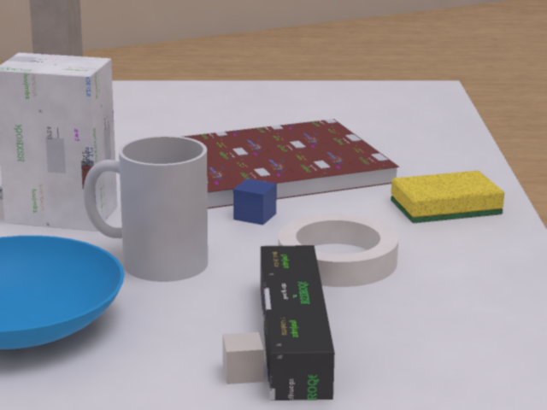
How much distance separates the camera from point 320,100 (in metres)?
1.566

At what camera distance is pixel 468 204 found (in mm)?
1205

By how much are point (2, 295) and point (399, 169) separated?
486 mm

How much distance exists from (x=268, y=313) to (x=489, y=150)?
544mm

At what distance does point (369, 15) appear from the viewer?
5.149 m

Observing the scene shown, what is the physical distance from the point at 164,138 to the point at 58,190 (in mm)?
132

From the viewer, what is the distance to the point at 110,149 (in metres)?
1.191

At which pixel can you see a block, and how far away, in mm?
[243, 358], 906 mm

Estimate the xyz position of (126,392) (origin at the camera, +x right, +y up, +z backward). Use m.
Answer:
(-0.107, -0.137, -0.901)

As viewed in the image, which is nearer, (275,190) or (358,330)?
(358,330)

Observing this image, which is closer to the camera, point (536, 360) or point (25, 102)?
point (536, 360)

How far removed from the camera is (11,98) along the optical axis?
1138 mm

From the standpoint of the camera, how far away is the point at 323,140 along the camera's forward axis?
1.366 m

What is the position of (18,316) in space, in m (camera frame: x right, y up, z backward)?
(-0.207, -0.091, -1.001)

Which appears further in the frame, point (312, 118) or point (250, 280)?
point (312, 118)

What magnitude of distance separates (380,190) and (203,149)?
273 mm

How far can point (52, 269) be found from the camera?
1055mm

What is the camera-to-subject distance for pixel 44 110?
113.6 cm
